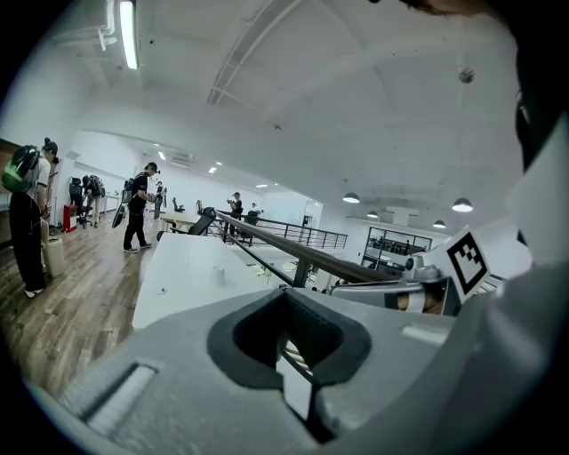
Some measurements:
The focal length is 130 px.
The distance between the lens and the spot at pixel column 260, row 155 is 3325 mm.
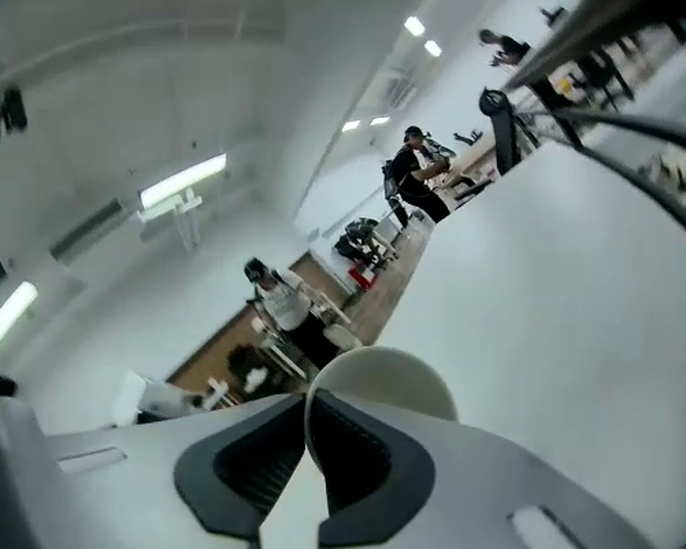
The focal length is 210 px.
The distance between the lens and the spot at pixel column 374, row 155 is 5530 mm.
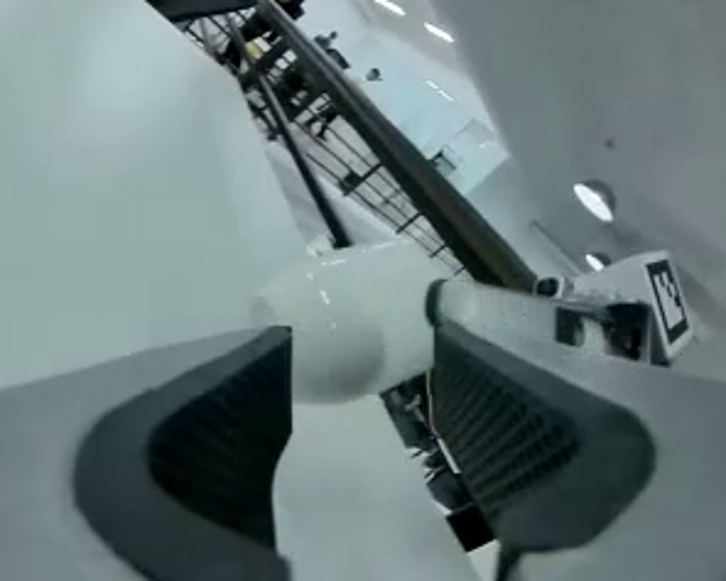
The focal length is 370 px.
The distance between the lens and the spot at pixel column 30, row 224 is 218 mm.
